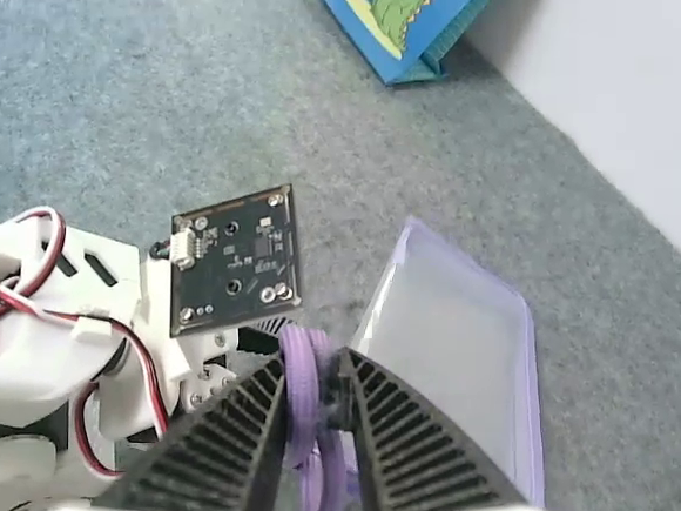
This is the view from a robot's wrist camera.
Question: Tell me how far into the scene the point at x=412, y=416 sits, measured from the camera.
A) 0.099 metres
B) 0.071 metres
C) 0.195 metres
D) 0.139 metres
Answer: A

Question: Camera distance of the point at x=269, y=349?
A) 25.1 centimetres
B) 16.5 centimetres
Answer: A

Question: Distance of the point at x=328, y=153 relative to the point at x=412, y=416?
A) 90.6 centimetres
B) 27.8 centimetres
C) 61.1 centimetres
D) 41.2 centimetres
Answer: D

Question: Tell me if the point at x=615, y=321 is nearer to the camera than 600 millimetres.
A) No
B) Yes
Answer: B

